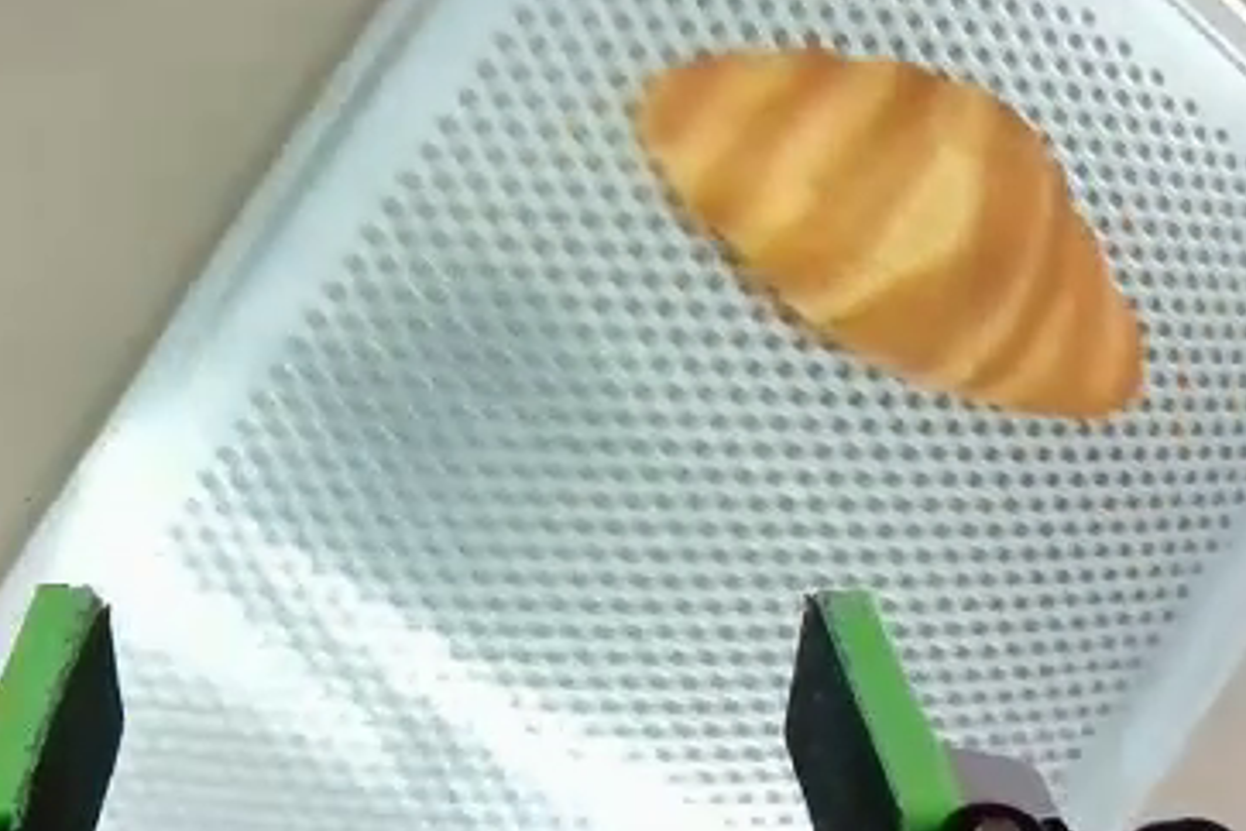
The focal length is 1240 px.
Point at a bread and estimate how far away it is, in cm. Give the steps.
Location: (880, 190)
Edges: (841, 342), (970, 84)
Span in the image = sqrt((970 - 841)^2 + (342 - 84)^2) = 288 px
Actual span: about 6.6 cm
Distance = focal length * actual span / span in the image = 1240 * 6.6 / 288 = 28.4 cm
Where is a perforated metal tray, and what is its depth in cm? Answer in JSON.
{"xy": [458, 509], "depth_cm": 30.5}
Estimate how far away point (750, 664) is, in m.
0.310
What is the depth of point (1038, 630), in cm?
31.3
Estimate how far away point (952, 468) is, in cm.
31.0
